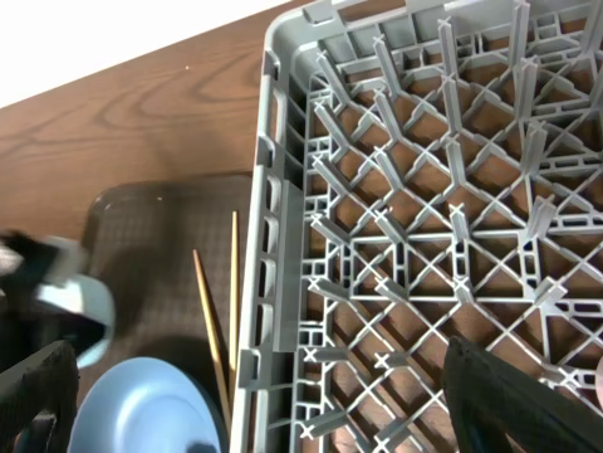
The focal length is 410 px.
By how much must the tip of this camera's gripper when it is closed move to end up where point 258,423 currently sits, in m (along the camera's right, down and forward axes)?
(-0.027, 0.129, 0.241)

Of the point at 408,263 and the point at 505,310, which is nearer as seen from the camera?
the point at 505,310

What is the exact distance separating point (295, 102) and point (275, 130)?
0.053 metres

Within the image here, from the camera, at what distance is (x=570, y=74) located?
0.368 m

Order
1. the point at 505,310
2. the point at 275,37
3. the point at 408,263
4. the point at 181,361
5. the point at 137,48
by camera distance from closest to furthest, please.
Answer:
the point at 505,310
the point at 408,263
the point at 275,37
the point at 181,361
the point at 137,48

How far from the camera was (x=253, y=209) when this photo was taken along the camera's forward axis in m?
0.354

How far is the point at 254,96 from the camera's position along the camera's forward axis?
1.699 ft

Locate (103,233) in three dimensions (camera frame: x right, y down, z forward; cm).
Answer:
(-28.2, 1.0, 55.7)

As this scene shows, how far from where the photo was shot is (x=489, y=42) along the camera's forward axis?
405 mm

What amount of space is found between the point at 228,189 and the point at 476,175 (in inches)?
10.54

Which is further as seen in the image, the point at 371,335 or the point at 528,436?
the point at 371,335

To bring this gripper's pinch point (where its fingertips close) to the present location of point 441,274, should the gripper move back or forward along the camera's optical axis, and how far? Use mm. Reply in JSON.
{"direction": "forward", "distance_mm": 263}

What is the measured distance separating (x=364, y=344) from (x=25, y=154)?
2.300 ft

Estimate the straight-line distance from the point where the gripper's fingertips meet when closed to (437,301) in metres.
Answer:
0.292

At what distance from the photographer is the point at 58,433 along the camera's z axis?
0.087m

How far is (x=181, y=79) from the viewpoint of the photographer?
1.917ft

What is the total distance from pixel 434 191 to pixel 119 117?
490 mm

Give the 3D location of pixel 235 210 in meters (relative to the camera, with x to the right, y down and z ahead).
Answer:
(-0.078, -0.019, 0.474)

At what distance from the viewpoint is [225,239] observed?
0.468 meters

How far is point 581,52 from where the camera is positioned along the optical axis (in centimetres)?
36.5

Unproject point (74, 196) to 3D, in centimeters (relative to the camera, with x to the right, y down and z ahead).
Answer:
(-35.8, -4.7, 61.1)

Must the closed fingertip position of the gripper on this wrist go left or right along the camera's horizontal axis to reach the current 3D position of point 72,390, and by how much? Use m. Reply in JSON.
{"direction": "left", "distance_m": 0.047}

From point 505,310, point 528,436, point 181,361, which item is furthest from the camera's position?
point 181,361

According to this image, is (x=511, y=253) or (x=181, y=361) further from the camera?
(x=181, y=361)

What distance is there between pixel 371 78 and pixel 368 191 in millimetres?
124

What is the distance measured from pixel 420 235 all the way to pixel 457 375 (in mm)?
286

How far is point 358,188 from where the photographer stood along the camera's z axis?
0.418 meters
